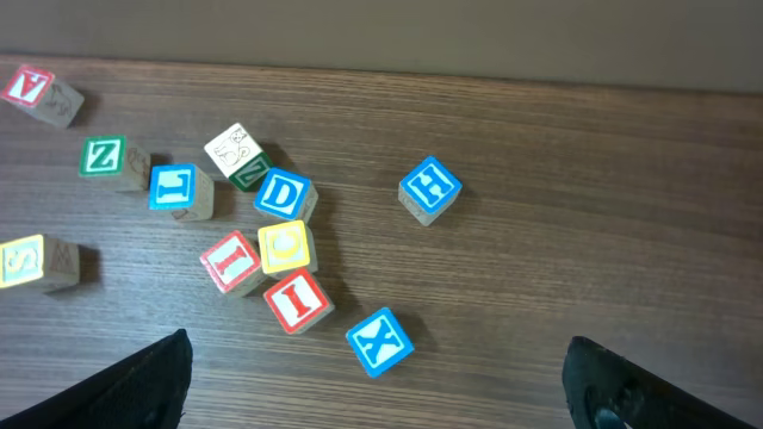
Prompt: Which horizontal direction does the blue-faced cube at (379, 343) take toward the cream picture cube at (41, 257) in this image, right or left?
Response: Left

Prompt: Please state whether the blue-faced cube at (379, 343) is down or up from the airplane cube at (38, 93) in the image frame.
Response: Down

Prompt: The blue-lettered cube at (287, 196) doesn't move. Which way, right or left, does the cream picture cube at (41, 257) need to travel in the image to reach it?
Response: Right

